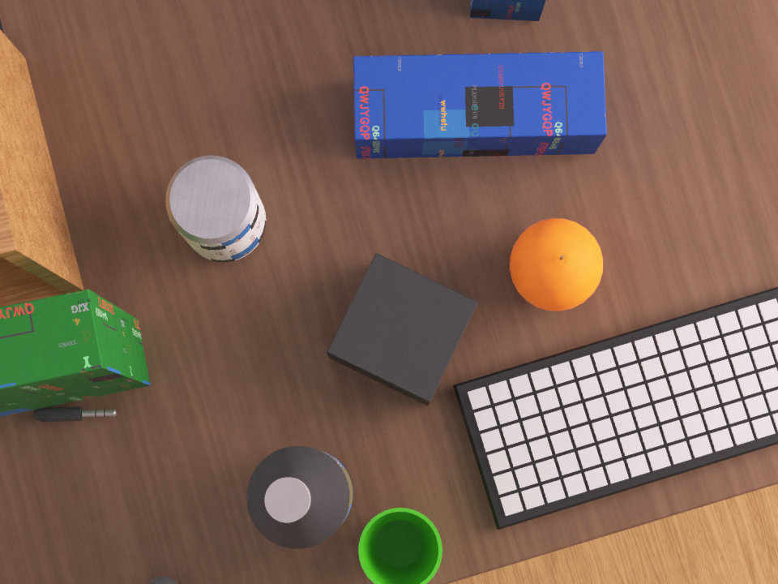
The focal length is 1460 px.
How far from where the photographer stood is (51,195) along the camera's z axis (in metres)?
1.262

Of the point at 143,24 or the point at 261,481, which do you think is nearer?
the point at 261,481

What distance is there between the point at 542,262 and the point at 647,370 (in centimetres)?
14.0

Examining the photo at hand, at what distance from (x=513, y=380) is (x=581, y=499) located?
11.8 centimetres

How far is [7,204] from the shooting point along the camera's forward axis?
107.1cm

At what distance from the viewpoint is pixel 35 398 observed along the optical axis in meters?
1.188

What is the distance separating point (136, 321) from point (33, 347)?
0.701ft

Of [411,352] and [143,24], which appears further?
[143,24]

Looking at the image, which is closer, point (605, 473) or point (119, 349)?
point (119, 349)

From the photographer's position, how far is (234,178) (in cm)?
119.6

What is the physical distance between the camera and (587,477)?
1.259 m

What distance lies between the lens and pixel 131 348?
48.12 inches

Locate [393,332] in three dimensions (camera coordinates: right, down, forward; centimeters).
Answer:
(0.4, 3.4, 122.7)

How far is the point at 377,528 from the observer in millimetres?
1229

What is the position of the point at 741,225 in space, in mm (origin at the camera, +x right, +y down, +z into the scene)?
(314, -60, 1303)

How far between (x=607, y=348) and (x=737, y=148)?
21.8 centimetres

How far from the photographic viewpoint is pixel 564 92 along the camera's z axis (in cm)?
124.0
